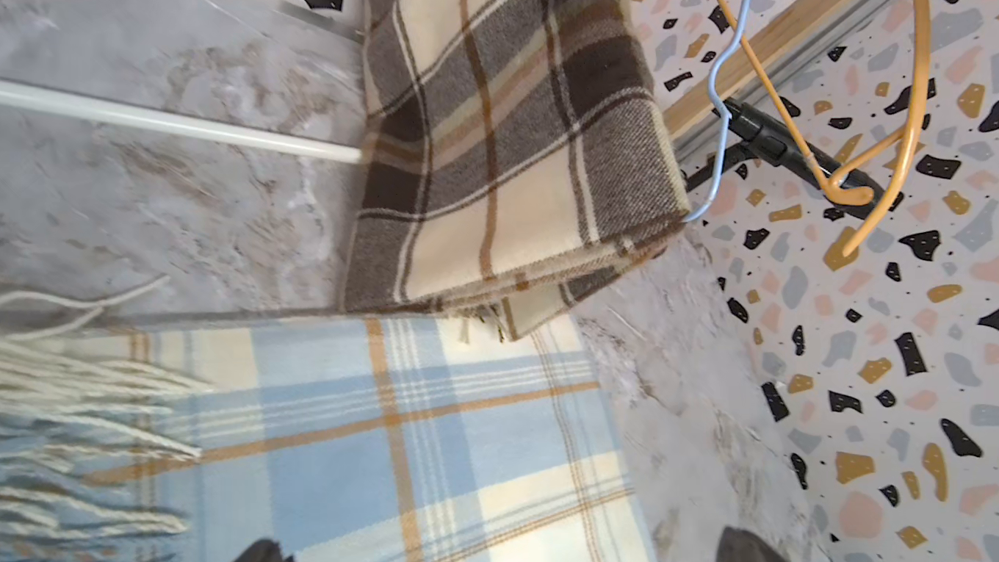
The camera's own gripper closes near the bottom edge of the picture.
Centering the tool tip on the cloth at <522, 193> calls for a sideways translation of 11 millimetres to the right.
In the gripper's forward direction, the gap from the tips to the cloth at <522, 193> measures 260 millimetres.
